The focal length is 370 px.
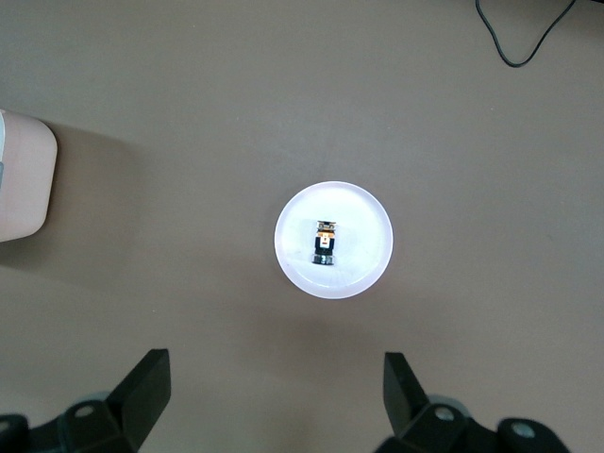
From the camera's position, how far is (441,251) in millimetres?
584

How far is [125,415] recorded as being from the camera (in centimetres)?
11.3

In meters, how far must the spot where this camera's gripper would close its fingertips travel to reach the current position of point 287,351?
0.470

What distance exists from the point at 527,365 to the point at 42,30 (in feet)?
3.160

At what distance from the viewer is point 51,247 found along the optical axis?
0.621 metres

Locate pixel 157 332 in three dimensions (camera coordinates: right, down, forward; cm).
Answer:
(-25.1, 17.9, 62.1)

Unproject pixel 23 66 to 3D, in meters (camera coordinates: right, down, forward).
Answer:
(-0.467, -0.268, 0.601)

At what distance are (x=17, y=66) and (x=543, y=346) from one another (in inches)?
38.50

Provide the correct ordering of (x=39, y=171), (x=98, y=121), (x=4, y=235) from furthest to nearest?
(x=98, y=121) → (x=39, y=171) → (x=4, y=235)

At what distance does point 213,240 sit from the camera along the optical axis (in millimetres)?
604

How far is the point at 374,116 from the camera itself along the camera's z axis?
575 millimetres

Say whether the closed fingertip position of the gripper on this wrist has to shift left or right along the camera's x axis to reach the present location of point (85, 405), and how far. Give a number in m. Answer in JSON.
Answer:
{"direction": "left", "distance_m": 0.056}

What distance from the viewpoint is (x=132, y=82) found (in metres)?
0.593

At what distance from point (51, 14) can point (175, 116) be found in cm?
26.3

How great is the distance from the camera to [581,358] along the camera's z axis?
1.914 feet

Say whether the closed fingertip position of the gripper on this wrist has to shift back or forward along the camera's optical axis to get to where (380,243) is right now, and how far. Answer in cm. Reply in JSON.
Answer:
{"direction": "forward", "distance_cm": 41.8}

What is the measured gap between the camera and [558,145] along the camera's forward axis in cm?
56.3

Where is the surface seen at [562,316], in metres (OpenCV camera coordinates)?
(0.413, 0.142, 0.580)

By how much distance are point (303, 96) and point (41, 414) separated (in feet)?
2.352

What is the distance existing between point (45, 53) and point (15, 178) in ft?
0.774

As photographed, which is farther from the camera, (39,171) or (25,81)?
(25,81)

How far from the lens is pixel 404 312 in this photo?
594 mm

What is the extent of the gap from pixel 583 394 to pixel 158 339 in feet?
2.324

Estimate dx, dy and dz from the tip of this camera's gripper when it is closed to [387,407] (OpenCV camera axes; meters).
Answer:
(0.044, 0.011, -0.021)

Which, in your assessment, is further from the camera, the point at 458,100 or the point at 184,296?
the point at 184,296

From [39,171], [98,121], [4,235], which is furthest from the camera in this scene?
[98,121]

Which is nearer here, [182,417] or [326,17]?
[326,17]
